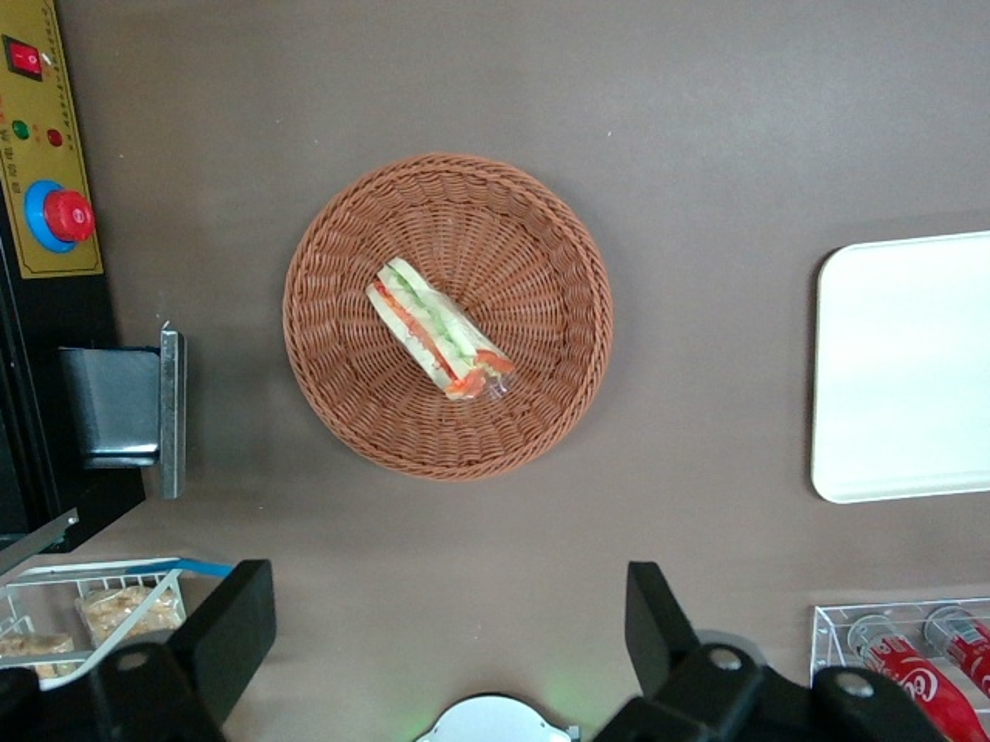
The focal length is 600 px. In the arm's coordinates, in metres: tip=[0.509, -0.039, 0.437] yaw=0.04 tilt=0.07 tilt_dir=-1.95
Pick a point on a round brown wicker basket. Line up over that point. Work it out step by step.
Round brown wicker basket: pixel (341, 419)
Going straight down, the gripper lands at: (493, 345)
Offset right in the picture ≈ -0.144 m
Offset up in the picture ≈ -0.073 m
Picture right, in the arm's axes = (cos(yaw), sin(yaw)) = (cos(0.04), sin(0.04)) = (0.999, 0.040)
Picture up, in the arm's axes = (-sin(yaw), cos(yaw)) = (-0.040, 0.999)
Move = offset right × picture right + offset up × picture up = -0.144 × (0.999, 0.040) + (-0.073) × (-0.040, 0.999) = (-0.141, -0.079) m
Target = tip + move = (0.509, -0.039) + (-0.141, -0.079) = (0.368, -0.118) m
Length of the move = √((-0.141)² + (-0.079)²) = 0.162 m
Lined up before moving (within 0.02 m)? 0.162 ≥ 0.02, so no
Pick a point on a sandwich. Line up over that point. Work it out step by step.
Sandwich: pixel (436, 328)
Going straight down, the gripper lands at: (493, 345)
Offset right in the picture ≈ -0.045 m
Offset up in the picture ≈ 0.019 m
Picture right, in the arm's axes = (cos(yaw), sin(yaw)) = (cos(0.04), sin(0.04)) = (0.999, 0.040)
Picture up, in the arm's axes = (-sin(yaw), cos(yaw)) = (-0.040, 0.999)
Move = offset right × picture right + offset up × picture up = -0.045 × (0.999, 0.040) + 0.019 × (-0.040, 0.999) = (-0.046, 0.017) m
Target = tip + move = (0.509, -0.039) + (-0.046, 0.017) = (0.463, -0.022) m
Length of the move = √((-0.046)² + 0.017²) = 0.049 m
Lined up before moving (within 0.02 m)? 0.049 ≥ 0.02, so no
